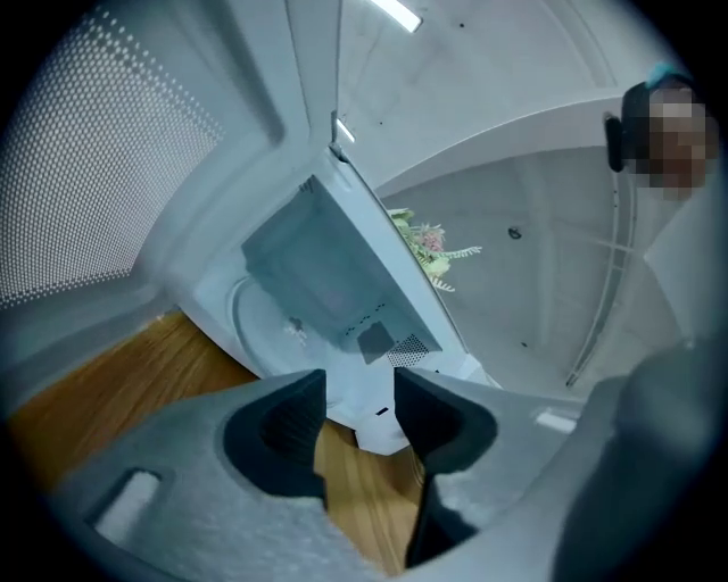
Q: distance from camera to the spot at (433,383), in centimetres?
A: 6.8 centimetres
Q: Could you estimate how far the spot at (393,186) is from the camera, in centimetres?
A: 219.1 centimetres
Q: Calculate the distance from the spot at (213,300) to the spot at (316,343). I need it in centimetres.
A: 20.4 centimetres
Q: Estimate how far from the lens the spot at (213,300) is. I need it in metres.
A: 0.156 metres
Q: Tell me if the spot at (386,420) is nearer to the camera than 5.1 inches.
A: nope
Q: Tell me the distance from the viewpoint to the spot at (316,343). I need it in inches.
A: 12.6 inches
